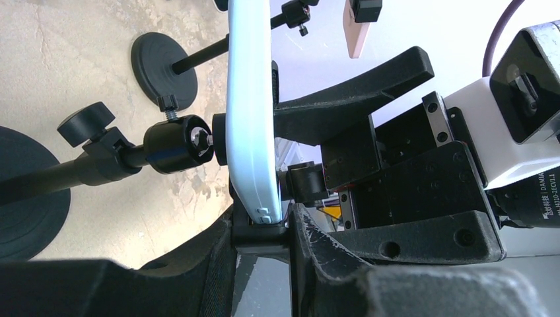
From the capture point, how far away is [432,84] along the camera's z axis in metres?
0.702

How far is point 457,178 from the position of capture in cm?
14.6

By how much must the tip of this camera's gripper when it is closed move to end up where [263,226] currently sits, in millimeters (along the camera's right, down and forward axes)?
(-1, 2, -31)

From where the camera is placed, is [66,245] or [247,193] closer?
[247,193]

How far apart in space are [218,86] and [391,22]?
1.414 ft

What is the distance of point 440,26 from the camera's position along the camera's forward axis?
2.080 ft

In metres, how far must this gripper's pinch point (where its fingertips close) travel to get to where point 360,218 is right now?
0.082

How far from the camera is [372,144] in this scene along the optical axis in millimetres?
190

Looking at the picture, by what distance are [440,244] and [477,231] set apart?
1.6cm

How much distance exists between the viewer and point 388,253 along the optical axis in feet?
0.460

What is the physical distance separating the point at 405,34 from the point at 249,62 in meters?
0.701

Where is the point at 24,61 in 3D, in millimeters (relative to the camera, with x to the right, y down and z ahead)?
(-233, -89, 253)

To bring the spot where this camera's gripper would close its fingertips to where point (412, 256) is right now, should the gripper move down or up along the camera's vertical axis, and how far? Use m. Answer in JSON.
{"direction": "down", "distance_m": 0.020}

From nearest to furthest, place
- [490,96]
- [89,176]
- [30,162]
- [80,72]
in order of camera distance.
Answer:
[490,96]
[89,176]
[30,162]
[80,72]

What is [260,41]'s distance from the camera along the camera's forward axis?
0.279 feet

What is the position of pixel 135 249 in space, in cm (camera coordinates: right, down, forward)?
(-16.9, 10.1, 31.9)

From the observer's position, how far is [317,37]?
713mm

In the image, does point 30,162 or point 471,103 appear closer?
point 471,103

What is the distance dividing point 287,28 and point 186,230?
22.04 inches

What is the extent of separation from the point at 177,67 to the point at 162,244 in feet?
0.791

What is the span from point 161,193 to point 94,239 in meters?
0.100

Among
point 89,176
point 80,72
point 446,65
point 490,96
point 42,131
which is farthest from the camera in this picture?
point 446,65

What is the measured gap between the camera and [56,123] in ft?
0.875

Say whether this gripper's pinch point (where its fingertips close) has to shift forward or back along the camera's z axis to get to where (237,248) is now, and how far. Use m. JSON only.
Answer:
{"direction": "back", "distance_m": 0.039}

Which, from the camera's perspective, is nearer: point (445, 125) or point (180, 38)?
point (445, 125)

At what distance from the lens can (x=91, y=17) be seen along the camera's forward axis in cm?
32.0

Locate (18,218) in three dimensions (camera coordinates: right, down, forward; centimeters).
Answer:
(-20.8, 4.5, 22.0)
